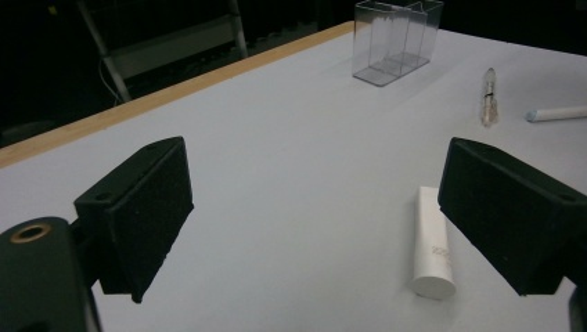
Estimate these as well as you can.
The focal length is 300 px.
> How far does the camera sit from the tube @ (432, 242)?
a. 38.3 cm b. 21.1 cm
b.
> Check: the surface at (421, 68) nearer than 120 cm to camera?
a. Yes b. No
a.
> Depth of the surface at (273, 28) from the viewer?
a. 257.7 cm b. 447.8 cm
a.
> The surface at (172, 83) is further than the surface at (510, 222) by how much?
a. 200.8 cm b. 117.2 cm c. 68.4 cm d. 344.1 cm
a.
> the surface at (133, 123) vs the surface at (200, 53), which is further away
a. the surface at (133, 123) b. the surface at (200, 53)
b.
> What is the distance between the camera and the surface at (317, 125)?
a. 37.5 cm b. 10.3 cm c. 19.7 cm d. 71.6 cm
a.
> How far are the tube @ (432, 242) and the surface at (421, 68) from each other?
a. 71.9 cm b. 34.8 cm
b.
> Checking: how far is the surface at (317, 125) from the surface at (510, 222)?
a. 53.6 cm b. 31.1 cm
b.
